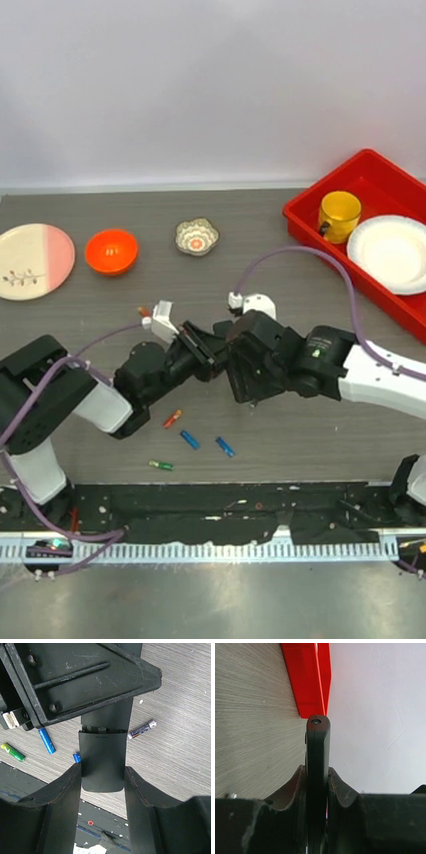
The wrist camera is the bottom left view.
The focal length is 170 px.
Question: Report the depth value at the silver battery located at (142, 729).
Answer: 23.9 cm.

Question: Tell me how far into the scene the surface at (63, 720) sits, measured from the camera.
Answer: 10.9 cm.

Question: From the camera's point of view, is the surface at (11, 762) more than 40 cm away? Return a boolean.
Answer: False

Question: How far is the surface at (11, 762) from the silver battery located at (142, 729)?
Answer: 23.5 cm.

